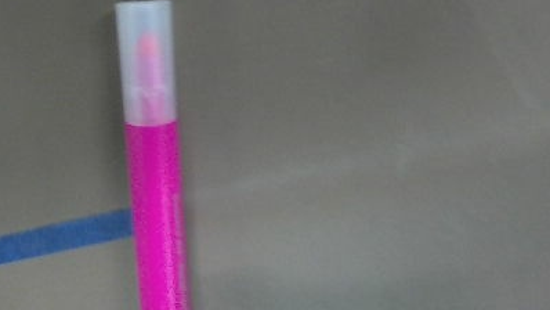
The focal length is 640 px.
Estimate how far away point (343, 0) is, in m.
0.206
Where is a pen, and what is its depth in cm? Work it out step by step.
Pixel: (155, 237)
Opposite edges: (130, 207), (182, 204)
Apparent span = sqrt((182 - 130)^2 + (207 - 204)^2) = 52 px
Real span: about 1.8 cm
Depth = focal length * real span / apparent span = 640 * 1.8 / 52 = 22.2 cm
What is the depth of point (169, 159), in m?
0.217
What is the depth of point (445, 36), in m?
0.206
